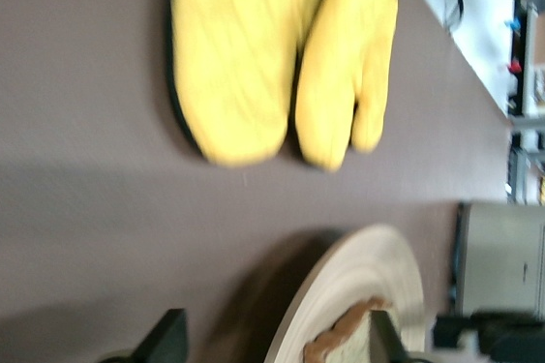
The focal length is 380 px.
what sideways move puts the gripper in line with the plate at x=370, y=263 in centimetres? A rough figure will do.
It's 7 cm right.
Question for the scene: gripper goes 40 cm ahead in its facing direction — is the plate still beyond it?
No
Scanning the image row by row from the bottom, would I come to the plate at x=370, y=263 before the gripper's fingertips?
No.
